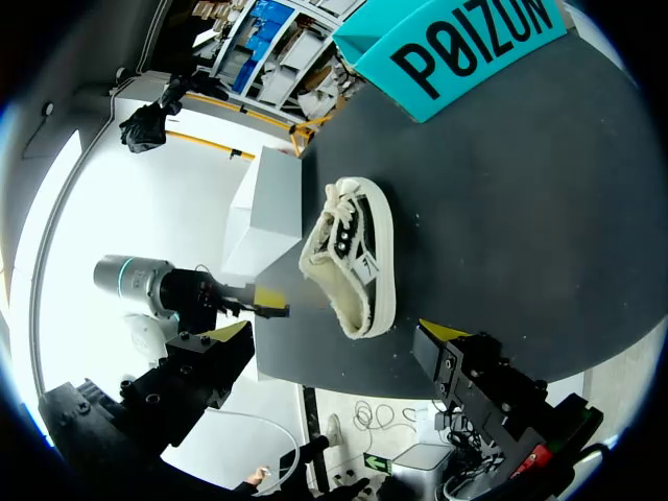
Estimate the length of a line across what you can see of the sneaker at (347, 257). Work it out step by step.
Real span ≈ 14.1 cm
Edge pixels: (298, 260), (392, 256)
Span in pixels = √((392 − 298)² + (260 − 256)²) = 94 px
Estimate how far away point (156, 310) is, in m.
0.234
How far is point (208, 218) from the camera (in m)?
1.572
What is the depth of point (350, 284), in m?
0.326
